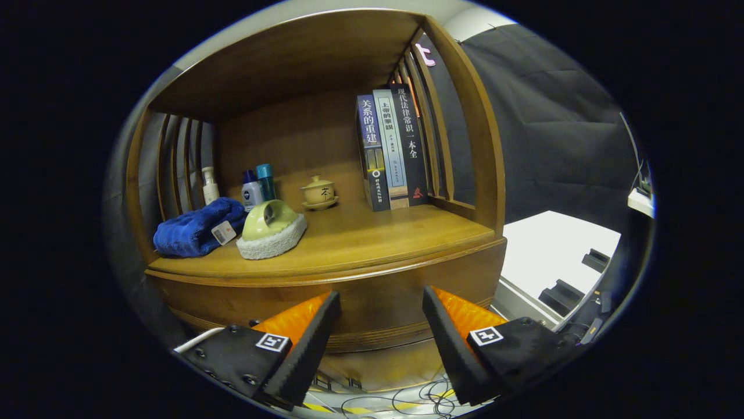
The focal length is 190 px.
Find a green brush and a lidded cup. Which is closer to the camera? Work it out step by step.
Green brush: pixel (272, 230), depth ~ 19.2 cm
Lidded cup: pixel (318, 192), depth ~ 41.5 cm
Comparison: 19.2 < 41.5
Closer to the camera: green brush
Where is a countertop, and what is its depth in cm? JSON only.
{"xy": [372, 238], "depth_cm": 21.0}
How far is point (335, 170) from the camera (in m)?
0.498
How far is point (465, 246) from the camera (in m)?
0.164
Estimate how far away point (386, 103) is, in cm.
28.7
